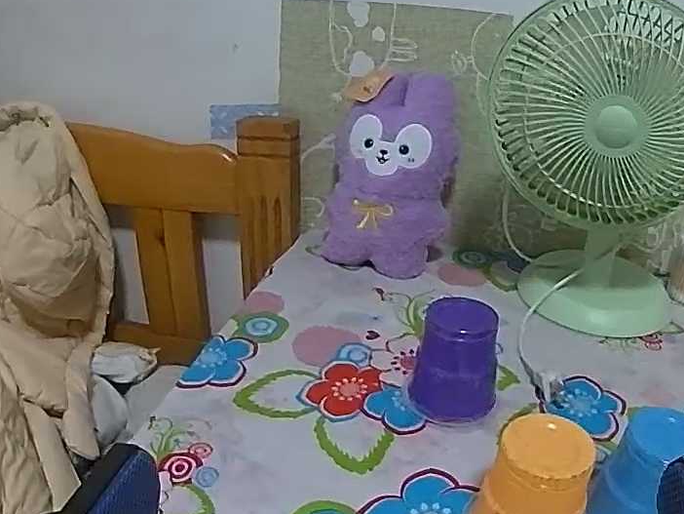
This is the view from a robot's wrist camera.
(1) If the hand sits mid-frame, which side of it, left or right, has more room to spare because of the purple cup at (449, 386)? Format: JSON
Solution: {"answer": "left"}
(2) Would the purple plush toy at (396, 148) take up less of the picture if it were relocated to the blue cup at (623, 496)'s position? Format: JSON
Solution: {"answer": "no"}
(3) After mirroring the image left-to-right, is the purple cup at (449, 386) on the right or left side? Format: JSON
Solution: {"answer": "left"}
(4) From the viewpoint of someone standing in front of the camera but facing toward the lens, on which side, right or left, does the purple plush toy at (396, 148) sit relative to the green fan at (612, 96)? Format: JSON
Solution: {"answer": "right"}
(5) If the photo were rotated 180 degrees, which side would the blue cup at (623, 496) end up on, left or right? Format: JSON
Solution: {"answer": "left"}
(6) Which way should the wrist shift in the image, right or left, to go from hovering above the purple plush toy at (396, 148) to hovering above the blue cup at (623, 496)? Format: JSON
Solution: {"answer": "right"}
